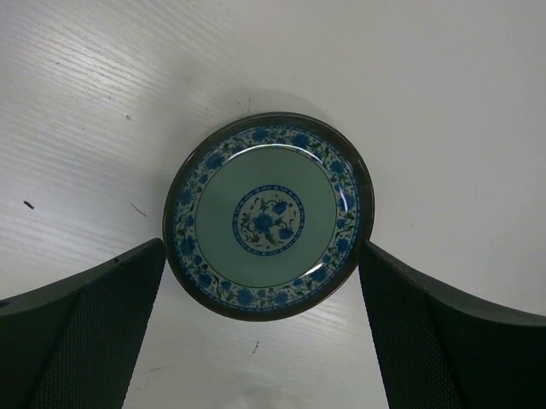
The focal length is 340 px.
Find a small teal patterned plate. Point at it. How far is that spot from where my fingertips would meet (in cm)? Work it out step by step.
Where the fingertips would meet: pixel (259, 245), depth ≈ 14.9 cm
Small teal patterned plate: pixel (268, 216), depth ≈ 23.9 cm
Ahead = object depth - fingertip depth = 23.9 - 14.9 = 9.0 cm
Right of the fingertips ≈ 0.3 cm
Down from the fingertips ≈ -1.0 cm
Total distance = √(ahead² + right² + down²) = √(9.0² + 0.3² + (-1.0)²) = 9.1 cm
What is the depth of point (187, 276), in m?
0.221
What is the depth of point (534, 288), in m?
0.357
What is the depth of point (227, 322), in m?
0.257
